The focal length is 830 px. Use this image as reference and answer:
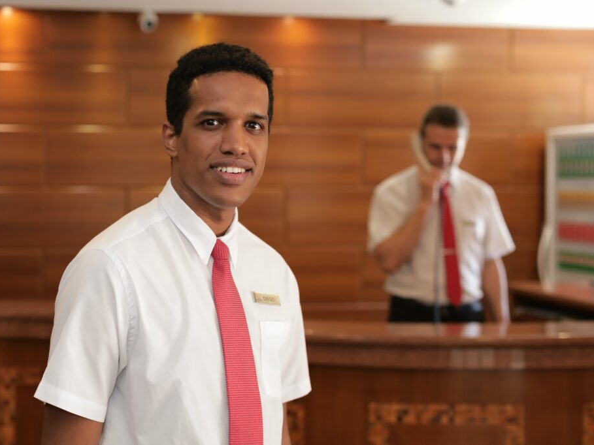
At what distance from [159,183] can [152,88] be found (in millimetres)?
691

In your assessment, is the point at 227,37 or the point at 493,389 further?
the point at 227,37

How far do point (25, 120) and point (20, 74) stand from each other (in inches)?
12.9

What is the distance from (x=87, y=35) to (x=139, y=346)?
5.05 metres

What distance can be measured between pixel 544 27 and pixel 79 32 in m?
3.49

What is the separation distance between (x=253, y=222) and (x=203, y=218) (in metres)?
4.69

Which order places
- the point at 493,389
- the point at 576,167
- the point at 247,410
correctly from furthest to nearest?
the point at 576,167 → the point at 493,389 → the point at 247,410

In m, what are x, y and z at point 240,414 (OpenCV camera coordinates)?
(-0.09, 0.31, 1.33)

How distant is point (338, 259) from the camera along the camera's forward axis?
6.23m

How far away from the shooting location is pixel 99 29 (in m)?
5.92

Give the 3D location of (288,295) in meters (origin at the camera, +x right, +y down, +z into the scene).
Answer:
(-0.02, 0.13, 1.52)

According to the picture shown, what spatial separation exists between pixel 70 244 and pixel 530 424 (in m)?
4.08

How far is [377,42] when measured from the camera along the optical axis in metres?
6.21

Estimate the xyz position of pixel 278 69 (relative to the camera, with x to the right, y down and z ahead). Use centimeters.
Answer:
(-14, -113, 608)

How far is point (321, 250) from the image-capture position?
245 inches

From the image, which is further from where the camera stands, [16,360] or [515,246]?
[515,246]

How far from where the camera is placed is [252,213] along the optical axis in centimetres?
610

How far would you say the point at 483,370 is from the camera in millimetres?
2699

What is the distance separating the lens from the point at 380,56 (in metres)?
6.21

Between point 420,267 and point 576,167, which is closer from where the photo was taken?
point 420,267

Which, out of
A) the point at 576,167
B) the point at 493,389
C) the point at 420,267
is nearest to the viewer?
the point at 493,389

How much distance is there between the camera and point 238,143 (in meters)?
1.32

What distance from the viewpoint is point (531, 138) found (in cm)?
646
